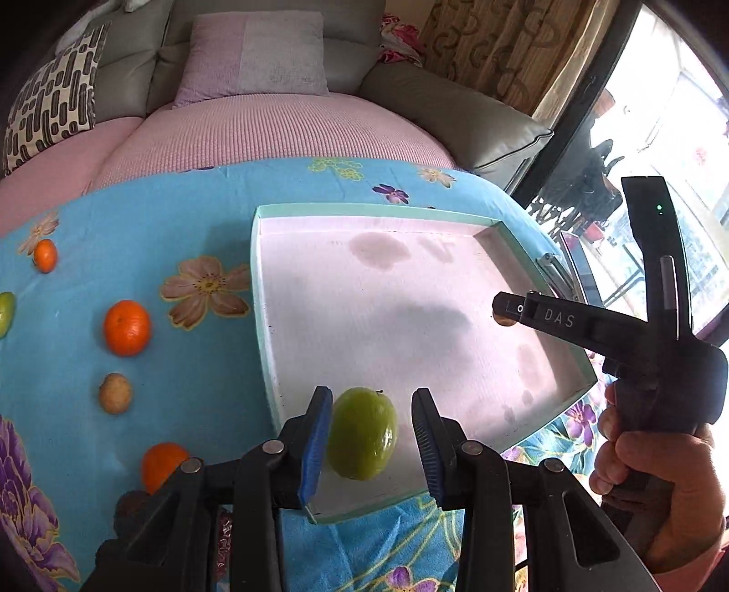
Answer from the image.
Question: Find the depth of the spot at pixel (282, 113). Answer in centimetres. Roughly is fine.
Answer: 41

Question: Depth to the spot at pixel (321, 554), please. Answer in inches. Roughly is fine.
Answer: 5

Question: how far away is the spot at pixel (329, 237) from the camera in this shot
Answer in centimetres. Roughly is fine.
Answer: 25

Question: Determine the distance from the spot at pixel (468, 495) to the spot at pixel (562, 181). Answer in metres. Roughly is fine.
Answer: 1.36

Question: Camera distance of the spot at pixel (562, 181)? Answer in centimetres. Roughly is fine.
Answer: 91

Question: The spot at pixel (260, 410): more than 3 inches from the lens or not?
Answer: Yes

